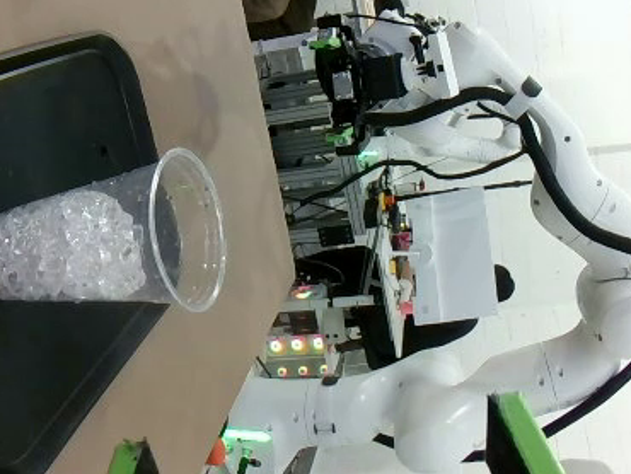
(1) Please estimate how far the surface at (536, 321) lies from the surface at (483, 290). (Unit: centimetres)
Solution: ~197.8 cm
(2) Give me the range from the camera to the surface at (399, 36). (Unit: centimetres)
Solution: ~69.9 cm
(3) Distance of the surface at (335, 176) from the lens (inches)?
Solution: ~103.5 in
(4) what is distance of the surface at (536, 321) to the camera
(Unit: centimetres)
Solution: ~429.8 cm
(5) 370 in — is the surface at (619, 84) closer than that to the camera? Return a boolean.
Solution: true
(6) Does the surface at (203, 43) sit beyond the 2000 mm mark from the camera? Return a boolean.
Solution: false
